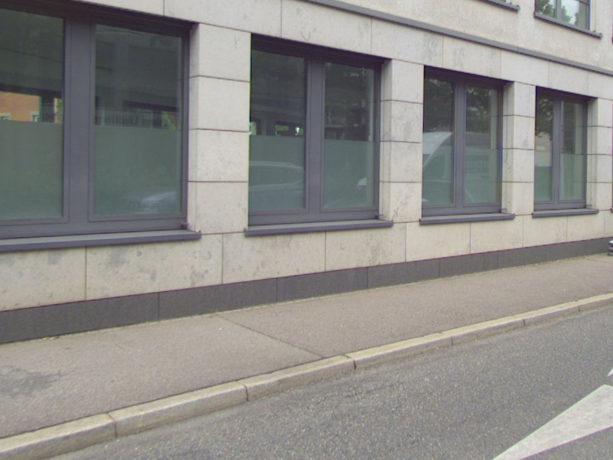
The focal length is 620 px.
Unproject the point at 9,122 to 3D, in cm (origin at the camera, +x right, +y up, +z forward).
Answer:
(-247, 86, 525)

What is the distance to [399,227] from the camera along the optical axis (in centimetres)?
790

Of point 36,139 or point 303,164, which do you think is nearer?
point 36,139

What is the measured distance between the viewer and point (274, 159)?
6903mm

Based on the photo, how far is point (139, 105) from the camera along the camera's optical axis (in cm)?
590

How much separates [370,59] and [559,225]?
4781 millimetres

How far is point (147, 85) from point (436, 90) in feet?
24.7

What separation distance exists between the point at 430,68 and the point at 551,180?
11.6 ft

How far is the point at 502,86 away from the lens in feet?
30.9

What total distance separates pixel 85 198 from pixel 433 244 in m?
4.55

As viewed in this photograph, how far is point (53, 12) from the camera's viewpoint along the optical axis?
5.34 metres

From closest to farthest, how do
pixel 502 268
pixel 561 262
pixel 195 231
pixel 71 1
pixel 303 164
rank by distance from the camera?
pixel 71 1
pixel 195 231
pixel 303 164
pixel 502 268
pixel 561 262

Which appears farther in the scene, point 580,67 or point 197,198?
point 580,67

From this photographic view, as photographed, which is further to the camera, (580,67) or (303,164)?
(580,67)

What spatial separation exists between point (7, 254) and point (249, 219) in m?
2.26

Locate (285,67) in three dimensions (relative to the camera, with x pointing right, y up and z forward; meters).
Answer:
(-0.33, 2.52, 9.91)

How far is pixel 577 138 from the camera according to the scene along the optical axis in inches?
442

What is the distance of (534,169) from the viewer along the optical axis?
9705 millimetres

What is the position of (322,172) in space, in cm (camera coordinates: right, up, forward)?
(19, 66, 729)

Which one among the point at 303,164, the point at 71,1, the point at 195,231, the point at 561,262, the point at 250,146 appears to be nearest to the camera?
the point at 71,1

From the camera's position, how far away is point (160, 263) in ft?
19.5

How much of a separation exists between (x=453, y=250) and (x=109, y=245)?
4.81 m

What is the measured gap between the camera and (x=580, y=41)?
34.2ft
